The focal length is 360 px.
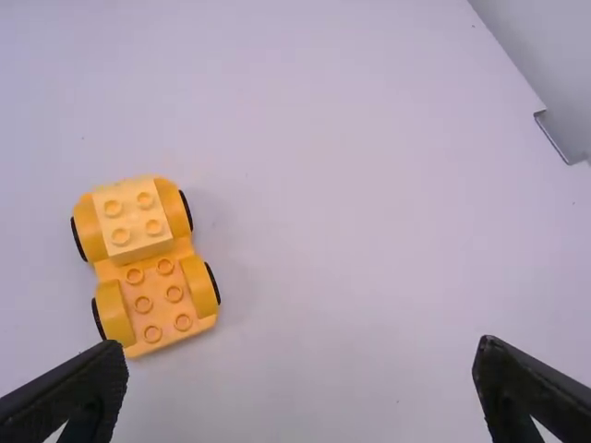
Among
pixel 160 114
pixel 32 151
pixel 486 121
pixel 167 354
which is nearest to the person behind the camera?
pixel 167 354

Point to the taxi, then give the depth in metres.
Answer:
(151, 267), 0.194 metres

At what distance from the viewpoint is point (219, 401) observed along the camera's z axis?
0.198 meters

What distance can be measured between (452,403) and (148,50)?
0.331 metres

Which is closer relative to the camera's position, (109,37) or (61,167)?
(61,167)

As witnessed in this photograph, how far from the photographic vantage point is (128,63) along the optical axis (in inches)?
10.46

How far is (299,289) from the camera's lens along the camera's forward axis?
23.4 cm

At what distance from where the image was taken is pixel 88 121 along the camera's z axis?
240mm

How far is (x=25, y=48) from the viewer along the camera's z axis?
9.77 inches

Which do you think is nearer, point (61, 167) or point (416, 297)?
point (61, 167)

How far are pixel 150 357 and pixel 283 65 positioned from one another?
9.62 inches

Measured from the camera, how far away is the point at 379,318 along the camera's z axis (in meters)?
0.241

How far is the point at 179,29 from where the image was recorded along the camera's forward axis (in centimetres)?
29.1

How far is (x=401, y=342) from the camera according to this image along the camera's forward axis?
0.239m

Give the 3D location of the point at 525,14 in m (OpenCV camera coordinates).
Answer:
(0.255, -0.236, 0.399)

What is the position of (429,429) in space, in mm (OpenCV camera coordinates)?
(82, 126, 222)

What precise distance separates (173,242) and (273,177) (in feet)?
0.312

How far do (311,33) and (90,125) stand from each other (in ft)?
0.680
